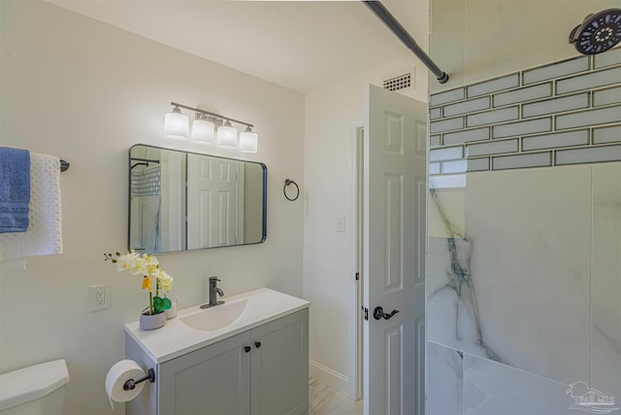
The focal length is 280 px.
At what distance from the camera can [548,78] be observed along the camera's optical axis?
2.58 ft

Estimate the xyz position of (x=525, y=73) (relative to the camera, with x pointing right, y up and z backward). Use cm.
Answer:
(63, 39, -83)

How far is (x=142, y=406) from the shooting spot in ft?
4.51

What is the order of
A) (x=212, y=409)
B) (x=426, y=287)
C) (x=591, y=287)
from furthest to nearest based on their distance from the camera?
(x=212, y=409), (x=426, y=287), (x=591, y=287)

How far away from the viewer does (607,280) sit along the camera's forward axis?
0.69 metres

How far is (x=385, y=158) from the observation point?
1412 millimetres

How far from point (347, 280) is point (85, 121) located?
192 centimetres

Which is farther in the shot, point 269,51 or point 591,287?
point 269,51

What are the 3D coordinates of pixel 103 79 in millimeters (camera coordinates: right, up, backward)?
(-1104, 683, -1514)

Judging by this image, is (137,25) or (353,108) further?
(353,108)

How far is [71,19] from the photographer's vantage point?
1420mm

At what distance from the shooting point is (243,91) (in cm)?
211

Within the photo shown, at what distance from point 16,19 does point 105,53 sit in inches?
13.1

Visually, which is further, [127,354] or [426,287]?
[127,354]

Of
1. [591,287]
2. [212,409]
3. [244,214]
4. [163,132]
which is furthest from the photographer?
[244,214]

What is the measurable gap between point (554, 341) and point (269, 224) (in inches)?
72.0

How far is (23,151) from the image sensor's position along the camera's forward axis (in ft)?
3.84

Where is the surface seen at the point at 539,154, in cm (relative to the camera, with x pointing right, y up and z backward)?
(65, 15, -80)

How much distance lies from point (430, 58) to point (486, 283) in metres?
0.78

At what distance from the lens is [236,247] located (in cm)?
208

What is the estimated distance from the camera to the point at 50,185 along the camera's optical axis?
1240mm

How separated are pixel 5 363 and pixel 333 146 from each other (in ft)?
7.26

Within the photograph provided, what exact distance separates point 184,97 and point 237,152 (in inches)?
18.8
